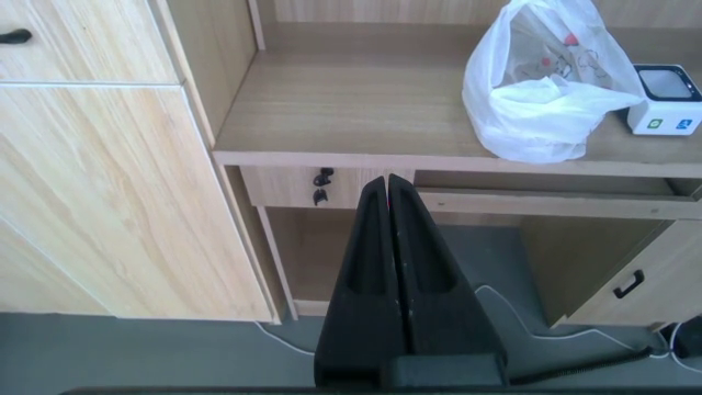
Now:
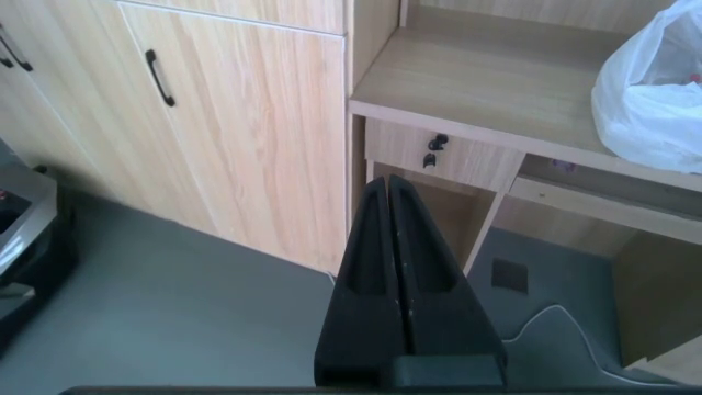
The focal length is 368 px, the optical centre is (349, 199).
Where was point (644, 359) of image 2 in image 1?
[564, 316]
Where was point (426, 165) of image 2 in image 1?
[317, 201]
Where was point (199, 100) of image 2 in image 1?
[26, 181]
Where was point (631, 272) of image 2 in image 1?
[536, 238]
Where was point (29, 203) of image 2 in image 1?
out of view
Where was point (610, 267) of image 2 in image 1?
[519, 235]
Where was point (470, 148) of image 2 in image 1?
[358, 176]
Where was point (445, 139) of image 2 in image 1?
[331, 172]
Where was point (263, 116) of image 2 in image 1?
[117, 186]
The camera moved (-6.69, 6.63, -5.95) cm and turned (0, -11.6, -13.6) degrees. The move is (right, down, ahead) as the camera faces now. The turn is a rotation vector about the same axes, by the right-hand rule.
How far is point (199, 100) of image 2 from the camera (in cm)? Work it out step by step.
Match in image 1: (26, 181)
Lens distortion: small
With the camera's turn undone = (26, 181) rotated by (0, 11.6, 13.6) degrees = (150, 126)
Parallax in x = 150 - 199 = -49 px
Pixels from centre = 150 - 349 = -199 px
Depth = (focal length * move right - pixels from centre * move ahead) / parallax = (368 * (-6.69) - (-199) * (-5.95)) / (-49) = (-2461.92 - 1184.05) / (-49) = -3645.97 / (-49) = 74.4 cm
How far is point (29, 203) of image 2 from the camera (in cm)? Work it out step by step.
Match in image 1: out of view, so can't triangulate
Depth ≈ 100.8 cm
